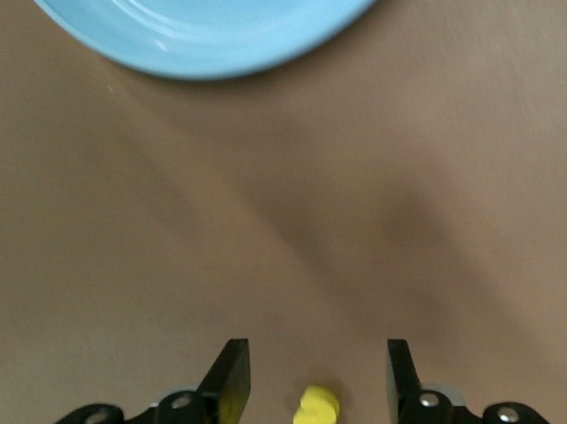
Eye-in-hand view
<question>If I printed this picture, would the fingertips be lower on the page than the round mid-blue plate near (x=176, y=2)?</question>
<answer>yes</answer>
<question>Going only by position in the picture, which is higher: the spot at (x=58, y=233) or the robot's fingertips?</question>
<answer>the spot at (x=58, y=233)</answer>
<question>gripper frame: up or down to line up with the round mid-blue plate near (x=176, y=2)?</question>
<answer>up</answer>
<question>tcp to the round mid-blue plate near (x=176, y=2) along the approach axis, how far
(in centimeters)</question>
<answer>3.2 cm</answer>
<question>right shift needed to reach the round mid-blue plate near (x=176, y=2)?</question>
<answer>no</answer>
